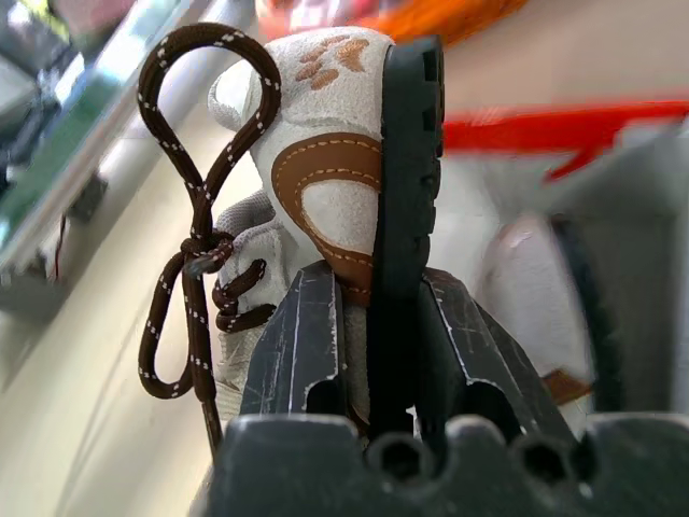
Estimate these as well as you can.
Determine whether point [83, 169] is positioned at a distance of less than 9 inches from the camera. (Y/N)
N
How much farther into the scene does point [30, 344] lie than point [612, 430] in inches?
That's about 12.9 inches.
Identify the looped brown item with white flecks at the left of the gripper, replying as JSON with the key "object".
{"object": "shoelace"}
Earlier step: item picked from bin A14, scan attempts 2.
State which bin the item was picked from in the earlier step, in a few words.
Bin A14
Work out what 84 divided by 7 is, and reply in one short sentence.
84 divided by 7 is 12.
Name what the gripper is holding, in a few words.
A white and brown shoe
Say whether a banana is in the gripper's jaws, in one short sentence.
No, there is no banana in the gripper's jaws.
